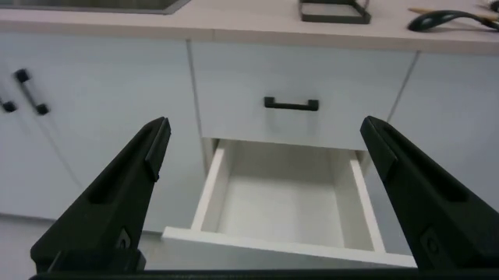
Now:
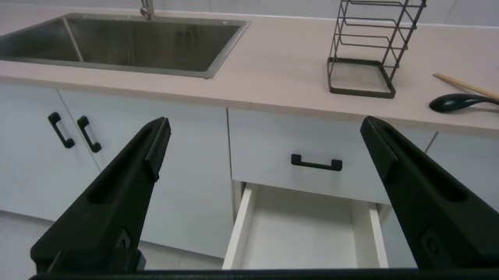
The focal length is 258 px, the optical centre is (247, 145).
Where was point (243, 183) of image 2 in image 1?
[215, 141]
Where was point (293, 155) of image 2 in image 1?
[266, 98]
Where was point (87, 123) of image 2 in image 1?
[28, 78]
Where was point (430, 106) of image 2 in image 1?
[409, 27]
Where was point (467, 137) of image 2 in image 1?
[447, 57]
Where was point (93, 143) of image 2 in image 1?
[37, 104]
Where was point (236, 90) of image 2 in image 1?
[198, 21]
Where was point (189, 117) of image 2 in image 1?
[147, 58]
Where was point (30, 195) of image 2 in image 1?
out of view
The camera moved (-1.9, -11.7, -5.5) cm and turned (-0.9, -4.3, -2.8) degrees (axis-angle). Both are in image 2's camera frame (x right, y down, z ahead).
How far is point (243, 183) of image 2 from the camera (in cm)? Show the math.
Same point in image 1: (215, 141)
Lens distortion: small
Without the rotation = (215, 141) rotated by (0.9, 4.3, 2.8) degrees = (235, 136)
Shift in y = 136 - 183 = -47 px
Pixels from centre = 136 - 145 = -9 px
Depth = (focal length * move down - pixels from centre * move ahead) / shift = (258 * (-11.7) - (-9) * (-5.5)) / (-47) = (-3018.6 - 49.5) / (-47) = -3068.1 / (-47) = 65.3 cm
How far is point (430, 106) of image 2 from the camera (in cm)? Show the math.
Same point in image 1: (409, 27)
Lens distortion: small
Without the rotation = (409, 27) rotated by (0.9, 4.3, 2.8) degrees = (445, 25)
Shift in y = 25 - 106 = -81 px
Pixels from centre = 25 - 145 = -120 px
Depth = (focal length * move down - pixels from centre * move ahead) / shift = (258 * (-11.7) - (-120) * (-5.5)) / (-81) = (-3018.6 - 660) / (-81) = -3678.6 / (-81) = 45.4 cm
